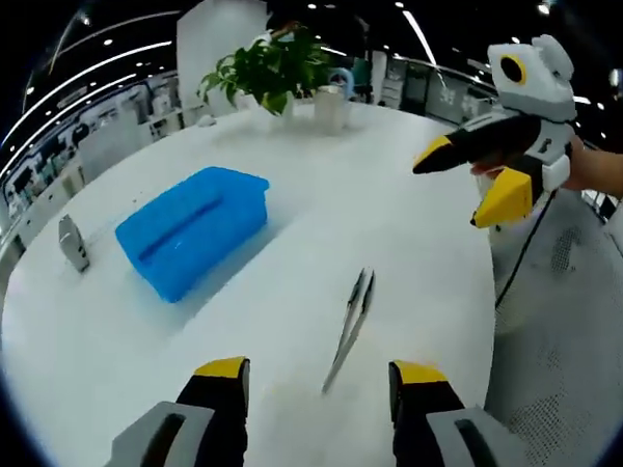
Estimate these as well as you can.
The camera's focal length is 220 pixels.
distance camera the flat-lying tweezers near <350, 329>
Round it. ~0.17 m.
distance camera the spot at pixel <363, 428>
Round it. ~0.10 m.
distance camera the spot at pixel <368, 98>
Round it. ~1.65 m.
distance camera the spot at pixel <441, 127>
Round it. ~1.01 m.
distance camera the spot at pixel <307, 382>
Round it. ~0.13 m.
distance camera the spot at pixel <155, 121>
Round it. ~1.82 m.
